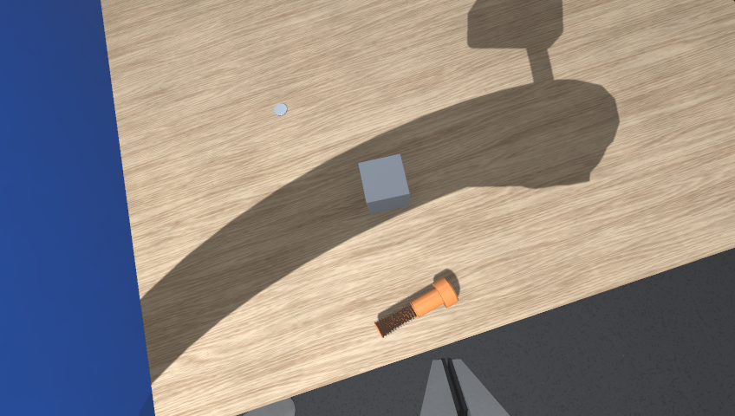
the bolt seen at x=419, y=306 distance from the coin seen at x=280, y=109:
31.7 cm
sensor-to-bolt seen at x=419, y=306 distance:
39.0 cm
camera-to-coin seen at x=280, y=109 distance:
49.9 cm
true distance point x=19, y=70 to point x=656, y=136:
96.2 cm
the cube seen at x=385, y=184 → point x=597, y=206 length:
25.0 cm
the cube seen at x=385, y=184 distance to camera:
40.5 cm
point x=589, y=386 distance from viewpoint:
99.9 cm
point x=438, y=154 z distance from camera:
46.1 cm
